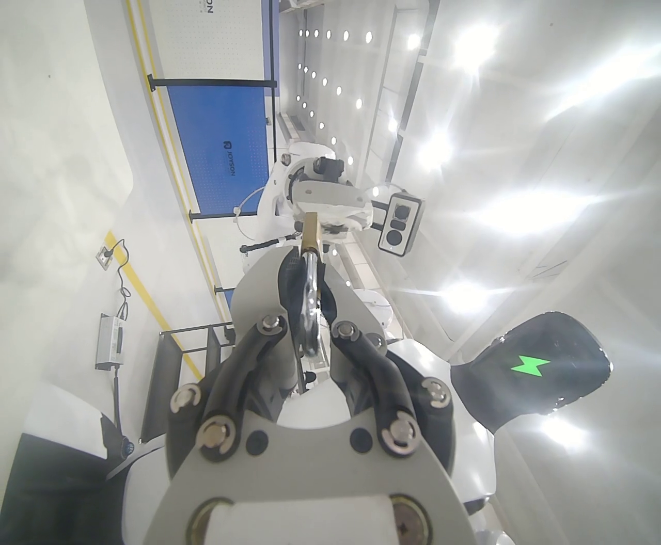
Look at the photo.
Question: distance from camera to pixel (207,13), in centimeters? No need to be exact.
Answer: About 191 cm.

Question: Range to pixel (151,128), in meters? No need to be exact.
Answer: About 2.26 m.

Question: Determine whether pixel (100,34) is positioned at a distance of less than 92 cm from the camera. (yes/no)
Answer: No.

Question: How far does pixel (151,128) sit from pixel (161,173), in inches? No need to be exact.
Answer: About 16 in.

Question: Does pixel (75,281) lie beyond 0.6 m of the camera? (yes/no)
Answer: No.

